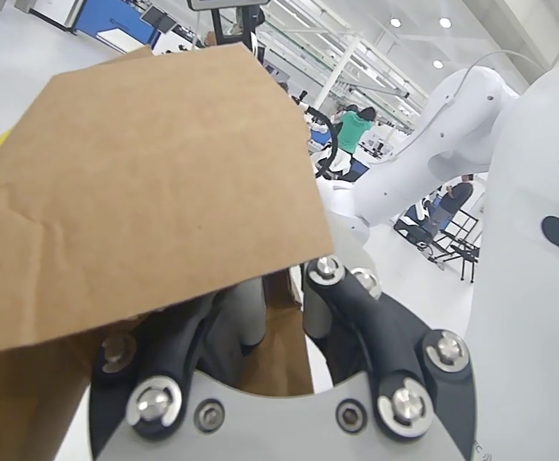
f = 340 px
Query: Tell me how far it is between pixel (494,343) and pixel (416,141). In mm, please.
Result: 273 mm
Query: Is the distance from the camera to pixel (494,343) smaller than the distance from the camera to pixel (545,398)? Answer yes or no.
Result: no
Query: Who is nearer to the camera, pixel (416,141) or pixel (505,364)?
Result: pixel (505,364)
